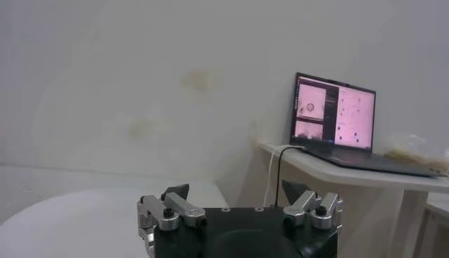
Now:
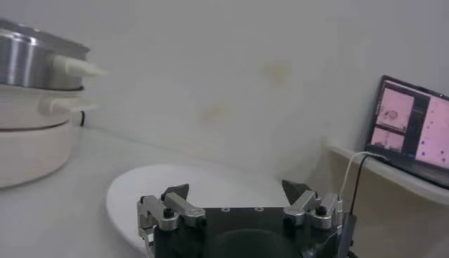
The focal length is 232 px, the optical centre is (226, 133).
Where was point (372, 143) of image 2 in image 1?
[296, 135]
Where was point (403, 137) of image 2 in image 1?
[321, 125]
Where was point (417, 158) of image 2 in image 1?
[335, 142]
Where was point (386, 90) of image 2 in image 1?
[301, 85]
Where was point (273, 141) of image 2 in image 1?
[205, 147]
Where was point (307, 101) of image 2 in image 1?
[231, 104]
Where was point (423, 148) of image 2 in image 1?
[340, 133]
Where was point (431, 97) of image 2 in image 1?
[340, 87]
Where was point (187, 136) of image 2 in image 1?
[116, 155]
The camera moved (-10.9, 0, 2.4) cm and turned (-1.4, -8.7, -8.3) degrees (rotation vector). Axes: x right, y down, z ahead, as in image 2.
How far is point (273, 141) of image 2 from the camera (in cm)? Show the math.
In image 1: (205, 147)
Lens distortion: small
Corrected for the turn = (205, 147) rotated by (1.4, 8.7, 8.3) degrees = (239, 141)
Parallax in x = 239 - 273 = -34 px
Pixels from centre = 239 - 226 = 13 px
Depth = (focal length * move right - pixels from centre * move ahead) / parallax = (232 * (-10.9) - 13 * 2.4) / (-34) = (-2528.8 - 31.2) / (-34) = -2560 / (-34) = 75.3 cm
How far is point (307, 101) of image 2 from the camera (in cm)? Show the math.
In image 1: (231, 104)
Lens distortion: small
Corrected for the turn = (231, 104) rotated by (1.4, 8.7, 8.3) degrees = (271, 101)
Parallax in x = 271 - 307 = -36 px
Pixels from centre = 271 - 226 = 45 px
Depth = (focal length * move right - pixels from centre * move ahead) / parallax = (232 * (-10.9) - 45 * 2.4) / (-36) = (-2528.8 - 108) / (-36) = -2636.8 / (-36) = 73.2 cm
